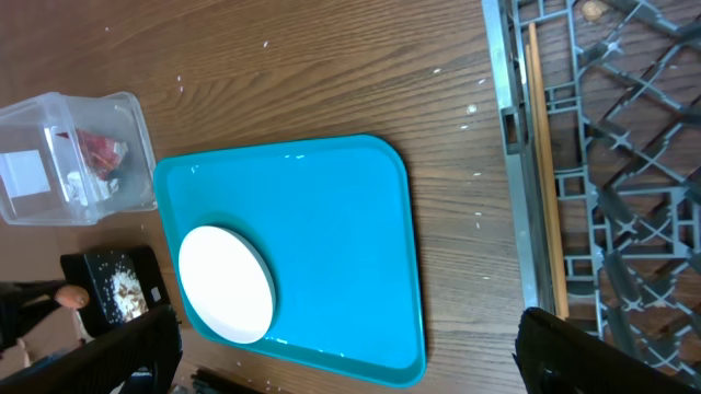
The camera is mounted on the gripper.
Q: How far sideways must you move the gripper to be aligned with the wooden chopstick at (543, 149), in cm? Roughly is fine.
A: right by 15
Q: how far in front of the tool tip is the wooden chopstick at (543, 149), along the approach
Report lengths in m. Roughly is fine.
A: 0.20
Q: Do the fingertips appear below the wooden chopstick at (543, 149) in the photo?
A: yes
